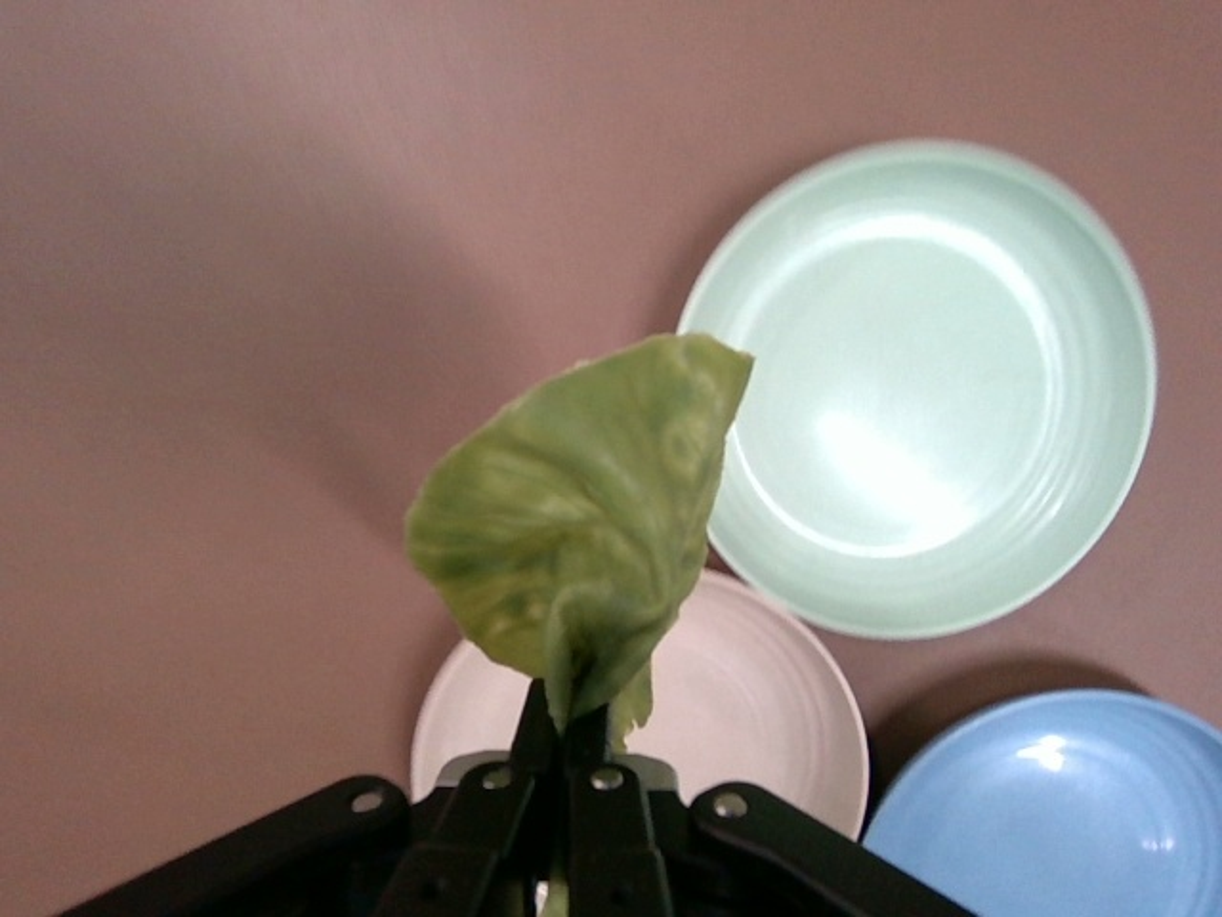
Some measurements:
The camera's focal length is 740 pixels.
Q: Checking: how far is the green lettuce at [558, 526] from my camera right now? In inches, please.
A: 5.4 inches.
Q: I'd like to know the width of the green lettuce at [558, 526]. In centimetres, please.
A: The green lettuce at [558, 526]: about 5.3 centimetres.
